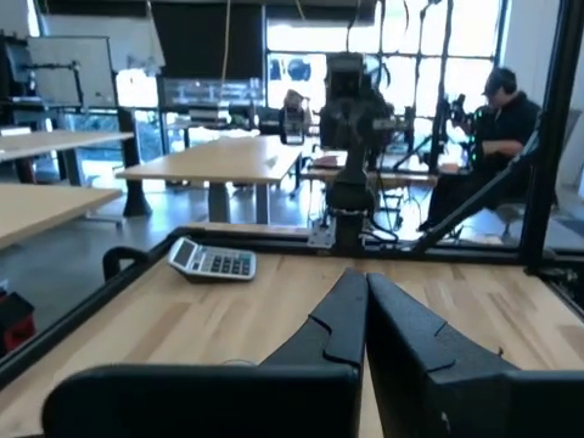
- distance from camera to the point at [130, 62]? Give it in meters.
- Around 3.667 meters.
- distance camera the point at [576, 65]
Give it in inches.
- Looks like 24.2 inches.
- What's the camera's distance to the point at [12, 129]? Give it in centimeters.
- 341.5 centimeters, roughly.
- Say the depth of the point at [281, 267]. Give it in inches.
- The camera is 29.0 inches from the point at [281, 267].
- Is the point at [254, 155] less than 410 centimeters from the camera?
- yes
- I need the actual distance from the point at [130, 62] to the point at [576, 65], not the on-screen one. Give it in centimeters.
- Roughly 377.4 centimeters in a straight line.
